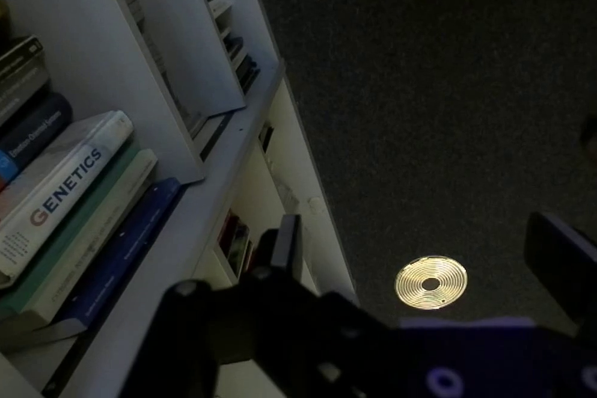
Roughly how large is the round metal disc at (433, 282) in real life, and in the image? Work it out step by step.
True size ≈ 31.6 cm
Edges: (395, 282), (467, 282)
Apparent size = 467 − 395 = 72 px
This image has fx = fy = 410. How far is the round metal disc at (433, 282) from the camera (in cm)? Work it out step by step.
Depth = focal length × true size ÷ apparent size = 410 × 31.6 ÷ 72 = 179.9 cm
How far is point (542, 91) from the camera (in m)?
1.39
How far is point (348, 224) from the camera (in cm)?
166.4
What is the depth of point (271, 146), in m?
1.39
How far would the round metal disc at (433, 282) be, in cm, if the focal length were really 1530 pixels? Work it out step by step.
Depth = focal length × true size ÷ apparent size = 1530 × 31.6 ÷ 72 = 671.5 cm
